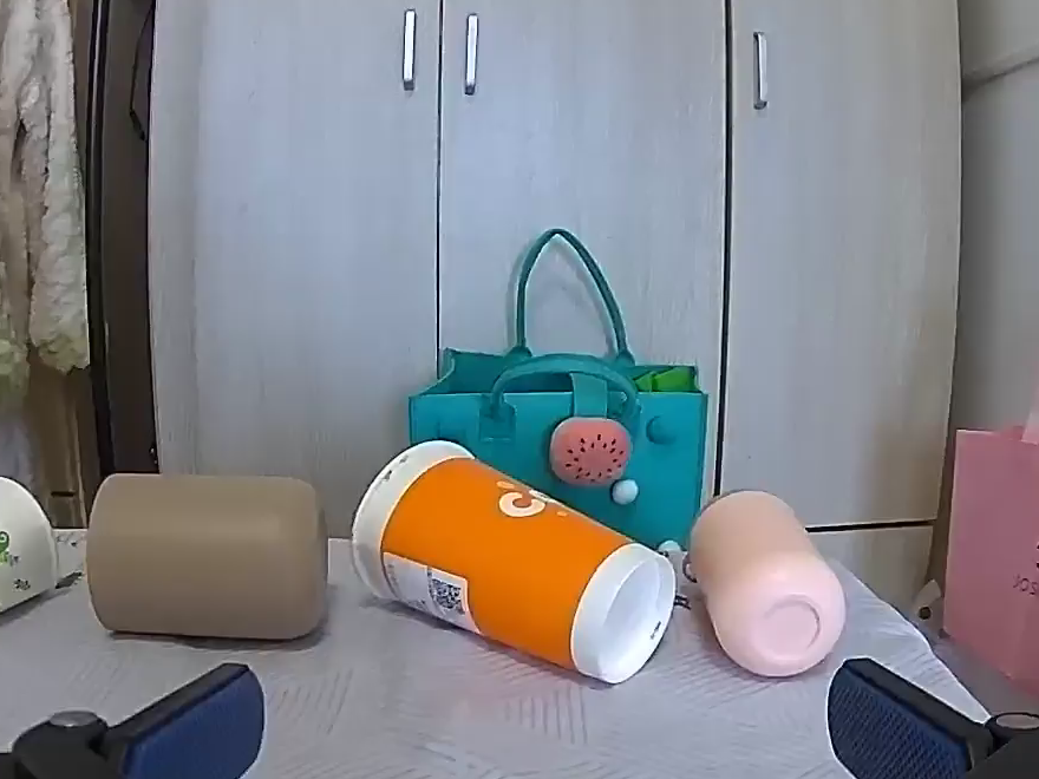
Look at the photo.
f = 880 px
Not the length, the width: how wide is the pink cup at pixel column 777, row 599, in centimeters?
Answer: 5.6
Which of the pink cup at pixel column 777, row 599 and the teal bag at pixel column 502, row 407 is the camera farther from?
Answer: teal bag
